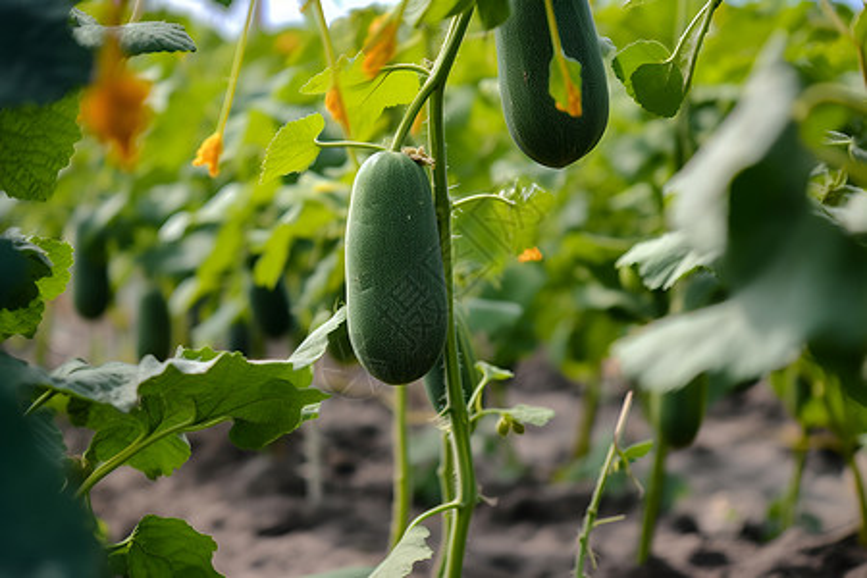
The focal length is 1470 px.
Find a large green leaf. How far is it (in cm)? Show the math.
Pixel: (178, 403)
Edge pixels: (16, 384), (324, 395)
Size in the image = √((324 - 16)² + (395 - 384)²) = 308 px
Real size ≈ 21.2 cm
Distance from the camera = focal length · real size / size in the image = 1470 · 21.2 / 308 = 101.2 cm
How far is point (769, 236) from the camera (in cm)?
74.1
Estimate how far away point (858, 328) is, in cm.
70.1
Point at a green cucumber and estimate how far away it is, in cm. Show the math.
Pixel: (394, 270)
Edge pixels: (390, 151), (399, 384)
Size in the image = √((399 - 390)² + (384 - 151)²) = 233 px
Real size ≈ 15.3 cm
Distance from the camera = focal length · real size / size in the image = 1470 · 15.3 / 233 = 96.5 cm
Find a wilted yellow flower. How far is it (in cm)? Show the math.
Pixel: (116, 103)
Edge pixels: (108, 37), (126, 164)
Size in the image = √((126 - 108)² + (164 - 37)²) = 128 px
Real size ≈ 7.0 cm
Distance from the camera = focal length · real size / size in the image = 1470 · 7.0 / 128 = 80.4 cm
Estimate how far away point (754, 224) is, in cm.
74.5
